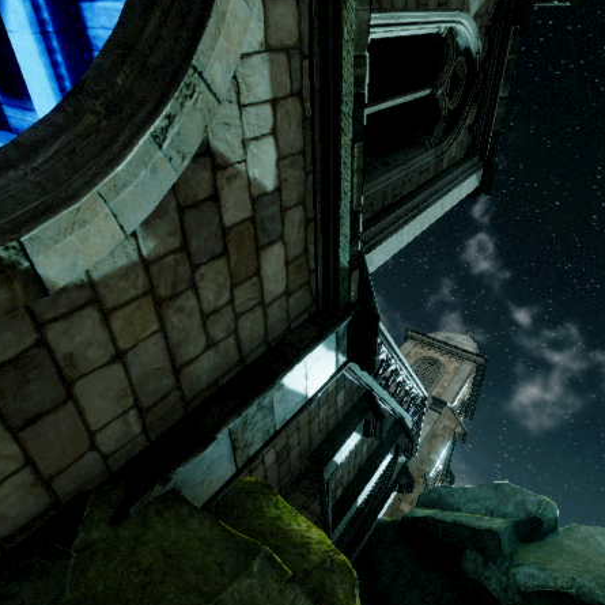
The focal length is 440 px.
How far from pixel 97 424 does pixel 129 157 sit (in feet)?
5.46

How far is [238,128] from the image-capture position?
9.96ft

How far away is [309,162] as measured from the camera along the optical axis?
376 centimetres

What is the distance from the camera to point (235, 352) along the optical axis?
3.76 metres

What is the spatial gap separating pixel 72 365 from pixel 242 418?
140 cm

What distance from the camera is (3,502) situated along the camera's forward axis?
8.26ft

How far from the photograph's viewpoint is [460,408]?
2757 cm

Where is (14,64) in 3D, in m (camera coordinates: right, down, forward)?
(-4.33, -3.58, 7.10)

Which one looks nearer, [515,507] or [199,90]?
[199,90]

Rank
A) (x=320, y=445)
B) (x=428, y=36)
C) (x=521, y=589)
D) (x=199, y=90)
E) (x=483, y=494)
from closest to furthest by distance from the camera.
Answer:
(x=199, y=90)
(x=428, y=36)
(x=320, y=445)
(x=521, y=589)
(x=483, y=494)

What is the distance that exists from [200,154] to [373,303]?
2.42 metres

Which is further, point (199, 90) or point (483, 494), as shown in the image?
point (483, 494)

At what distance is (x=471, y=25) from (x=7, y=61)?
7.26m

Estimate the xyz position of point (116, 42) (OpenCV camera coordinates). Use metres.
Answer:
(-0.98, -1.37, 2.45)

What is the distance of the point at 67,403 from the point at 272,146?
2.23 metres

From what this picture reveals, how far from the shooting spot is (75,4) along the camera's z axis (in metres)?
5.59

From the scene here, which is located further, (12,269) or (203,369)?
(203,369)

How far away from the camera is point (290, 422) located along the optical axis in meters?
4.20

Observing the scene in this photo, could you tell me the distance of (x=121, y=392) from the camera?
2.93 metres

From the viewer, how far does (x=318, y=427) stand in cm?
912

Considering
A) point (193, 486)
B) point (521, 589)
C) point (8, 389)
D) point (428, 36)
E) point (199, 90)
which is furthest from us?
point (521, 589)

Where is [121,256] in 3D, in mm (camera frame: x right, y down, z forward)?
(-1042, -262, 2632)

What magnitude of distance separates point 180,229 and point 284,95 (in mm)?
1289
